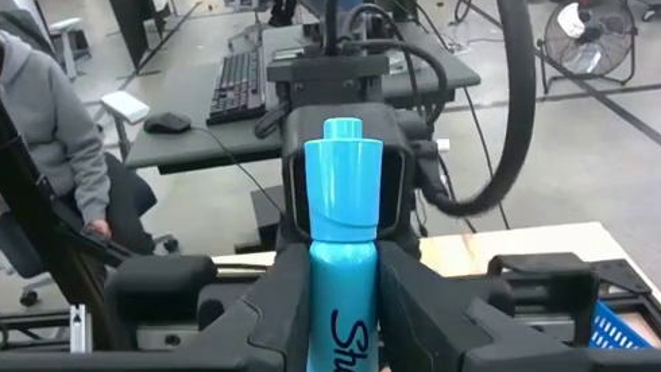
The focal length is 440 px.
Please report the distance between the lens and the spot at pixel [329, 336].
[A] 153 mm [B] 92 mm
B

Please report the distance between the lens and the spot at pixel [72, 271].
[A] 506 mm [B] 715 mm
A

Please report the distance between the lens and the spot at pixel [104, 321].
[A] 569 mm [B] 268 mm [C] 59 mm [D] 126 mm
A

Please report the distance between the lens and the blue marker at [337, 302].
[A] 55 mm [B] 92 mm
B

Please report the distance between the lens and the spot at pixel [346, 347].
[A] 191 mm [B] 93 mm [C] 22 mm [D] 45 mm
B

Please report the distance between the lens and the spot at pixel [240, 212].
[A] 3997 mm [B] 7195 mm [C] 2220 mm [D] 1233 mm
C

